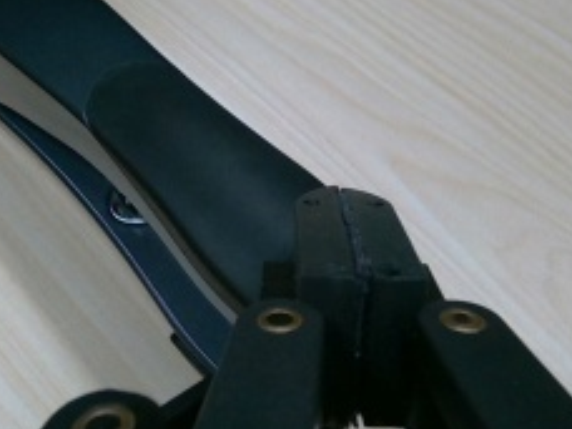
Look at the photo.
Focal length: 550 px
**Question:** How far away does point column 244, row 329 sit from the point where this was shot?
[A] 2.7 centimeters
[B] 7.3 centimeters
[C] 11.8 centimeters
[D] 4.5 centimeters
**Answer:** B

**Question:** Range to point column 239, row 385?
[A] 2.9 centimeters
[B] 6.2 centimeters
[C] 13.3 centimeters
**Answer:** B

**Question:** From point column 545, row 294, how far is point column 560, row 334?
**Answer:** 1.6 centimeters

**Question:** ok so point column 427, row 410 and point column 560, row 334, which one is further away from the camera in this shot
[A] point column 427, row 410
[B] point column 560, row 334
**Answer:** B

